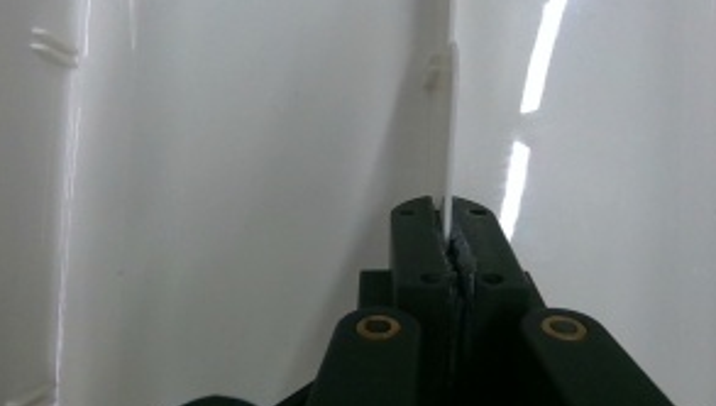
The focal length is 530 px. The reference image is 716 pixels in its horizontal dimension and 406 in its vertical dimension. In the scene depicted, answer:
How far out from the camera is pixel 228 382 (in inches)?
6.77

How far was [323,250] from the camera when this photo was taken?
17.5 cm

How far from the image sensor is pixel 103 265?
0.173 m

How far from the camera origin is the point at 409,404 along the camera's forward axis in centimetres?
6.0

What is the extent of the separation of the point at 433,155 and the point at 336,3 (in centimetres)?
6.0

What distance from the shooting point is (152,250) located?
0.174m

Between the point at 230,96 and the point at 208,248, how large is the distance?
5.0cm

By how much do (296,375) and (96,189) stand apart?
0.087m

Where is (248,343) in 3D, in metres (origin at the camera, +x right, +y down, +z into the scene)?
(-0.035, 0.045, 0.173)

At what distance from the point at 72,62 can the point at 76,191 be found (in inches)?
1.60

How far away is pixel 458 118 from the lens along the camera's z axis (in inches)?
6.85

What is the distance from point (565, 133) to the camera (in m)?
0.175

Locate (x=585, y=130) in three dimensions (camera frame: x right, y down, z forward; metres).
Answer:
(0.077, -0.024, 0.175)

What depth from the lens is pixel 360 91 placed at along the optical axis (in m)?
0.177

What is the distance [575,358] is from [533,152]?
11.7 centimetres

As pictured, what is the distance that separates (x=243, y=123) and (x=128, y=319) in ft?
0.237

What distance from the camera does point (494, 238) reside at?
0.102 metres

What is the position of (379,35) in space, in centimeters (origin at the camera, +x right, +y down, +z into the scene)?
(0.8, -5.6, 17.8)
